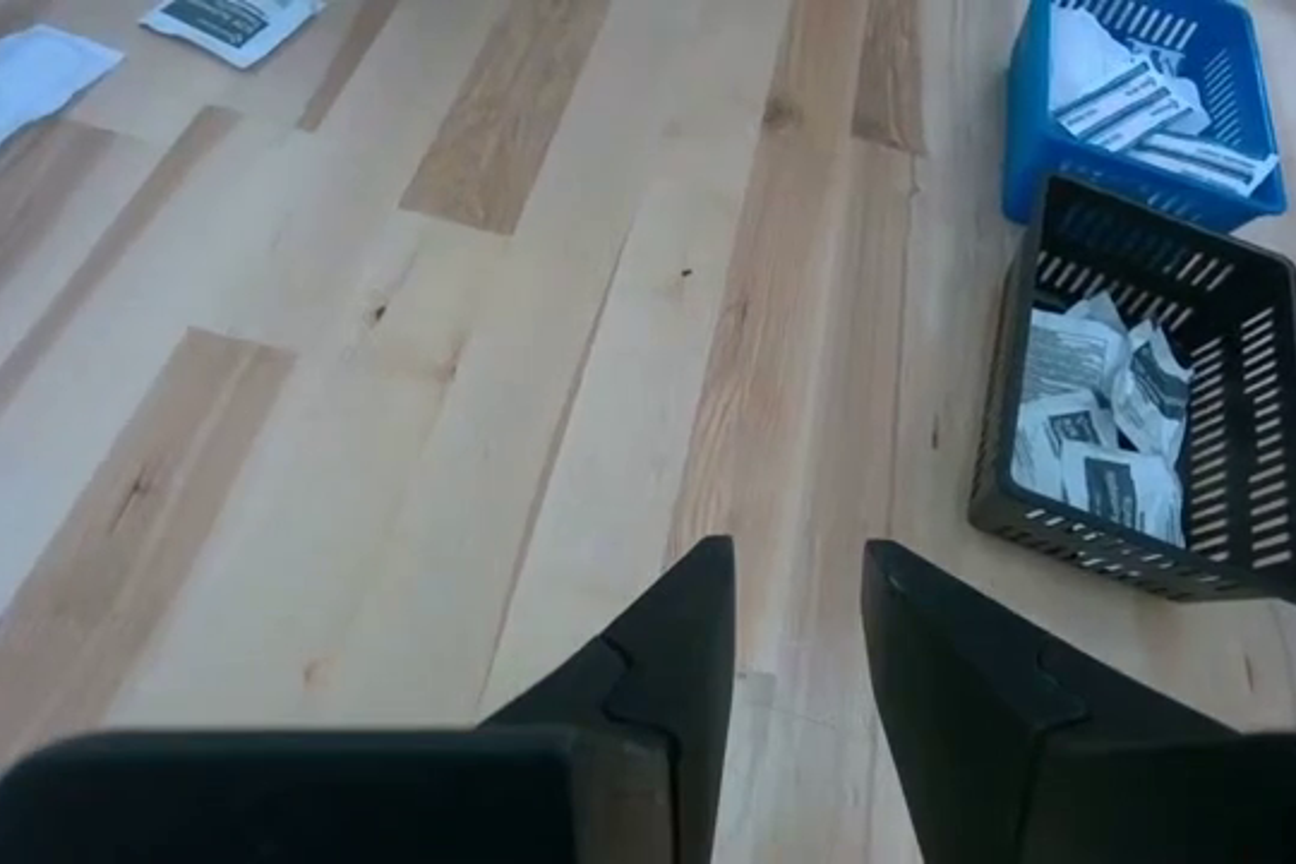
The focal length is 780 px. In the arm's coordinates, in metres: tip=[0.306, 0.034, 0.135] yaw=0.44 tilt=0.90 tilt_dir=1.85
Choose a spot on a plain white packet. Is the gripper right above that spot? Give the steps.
Plain white packet: pixel (44, 61)
Where the gripper would land: (667, 737)
Gap right in the picture ≈ -0.255 m
Gap up in the picture ≈ 0.236 m
Picture right, in the arm's axes = (cos(yaw), sin(yaw)) = (cos(0.44), sin(0.44)) = (0.905, 0.426)
Picture up, in the arm's axes = (-sin(yaw), cos(yaw)) = (-0.426, 0.905)
Move = gap right × picture right + gap up × picture up = -0.255 × (0.905, 0.426) + 0.236 × (-0.426, 0.905) = (-0.331, 0.105) m
Goal = tip + move = (0.306, 0.034) + (-0.331, 0.105) = (-0.025, 0.139) m
Distance to move = √((-0.331)² + 0.105²) = 0.347 m
Lined up (within 0.02 m)? 0.347 ≥ 0.02, so no
